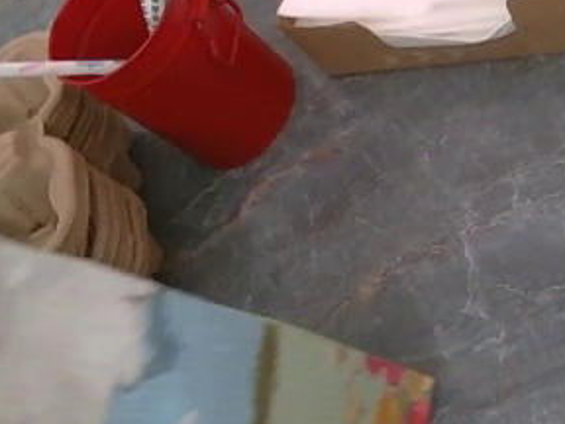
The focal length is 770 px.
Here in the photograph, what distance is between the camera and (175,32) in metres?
0.431

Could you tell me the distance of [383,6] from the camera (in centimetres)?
42.7

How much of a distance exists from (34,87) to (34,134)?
0.272 ft

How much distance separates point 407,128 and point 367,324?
0.119m

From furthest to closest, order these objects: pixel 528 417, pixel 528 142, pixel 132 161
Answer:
1. pixel 132 161
2. pixel 528 142
3. pixel 528 417

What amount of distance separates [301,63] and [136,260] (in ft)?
0.561

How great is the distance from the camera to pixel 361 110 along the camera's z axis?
47.3 centimetres

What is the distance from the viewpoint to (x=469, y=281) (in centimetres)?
38.6

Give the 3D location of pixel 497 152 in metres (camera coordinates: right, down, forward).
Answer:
(0.116, -0.033, 0.405)

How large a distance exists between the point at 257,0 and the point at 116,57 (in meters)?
0.121

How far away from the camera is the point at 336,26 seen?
43.2 centimetres

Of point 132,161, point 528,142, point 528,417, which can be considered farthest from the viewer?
point 132,161

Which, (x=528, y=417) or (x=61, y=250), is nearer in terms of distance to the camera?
(x=528, y=417)

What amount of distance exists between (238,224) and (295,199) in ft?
0.143

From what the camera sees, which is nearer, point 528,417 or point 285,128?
point 528,417

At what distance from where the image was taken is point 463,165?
0.415 meters

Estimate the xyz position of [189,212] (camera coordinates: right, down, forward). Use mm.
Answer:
(-60, 1, 529)

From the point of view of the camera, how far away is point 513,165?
397 millimetres

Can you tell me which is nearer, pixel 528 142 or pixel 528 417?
pixel 528 417

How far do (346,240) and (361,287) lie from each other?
3.2cm

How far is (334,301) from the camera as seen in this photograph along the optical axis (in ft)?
1.418

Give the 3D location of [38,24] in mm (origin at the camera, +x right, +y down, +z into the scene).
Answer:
(-216, -168, 739)

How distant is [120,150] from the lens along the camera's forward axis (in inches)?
21.08
